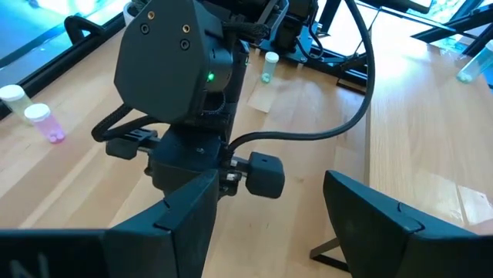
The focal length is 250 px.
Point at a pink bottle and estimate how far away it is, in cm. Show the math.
Pixel: (38, 115)
Endpoints: (31, 106), (63, 138)
Apparent size = √((63 - 31)² + (138 - 106)²) = 45 px
Actual size ≈ 6.4 cm
Depth = focal length × actual size / apparent size = 250 × 6.4 / 45 = 35.6 cm
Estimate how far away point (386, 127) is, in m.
0.31
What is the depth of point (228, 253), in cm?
32.8
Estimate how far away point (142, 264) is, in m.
0.05
